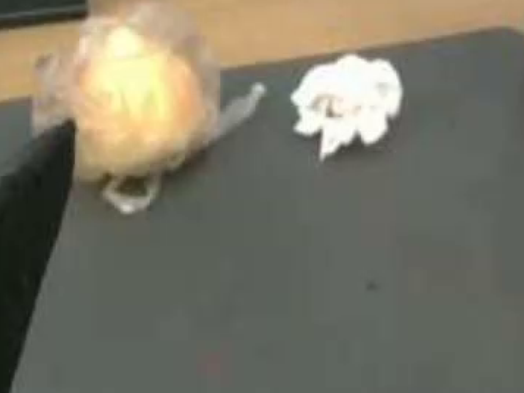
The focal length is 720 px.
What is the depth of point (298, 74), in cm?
50.7
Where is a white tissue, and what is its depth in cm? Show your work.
Position in the image: (347, 100)
Endpoints: (297, 118), (401, 86)
Apparent size = √((401 − 297)² + (118 − 86)²) = 109 px
True size ≈ 6.4 cm
Distance = focal length × true size / apparent size = 720 × 6.4 / 109 = 42.3 cm
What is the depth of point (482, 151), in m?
0.411
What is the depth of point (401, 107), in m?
0.460
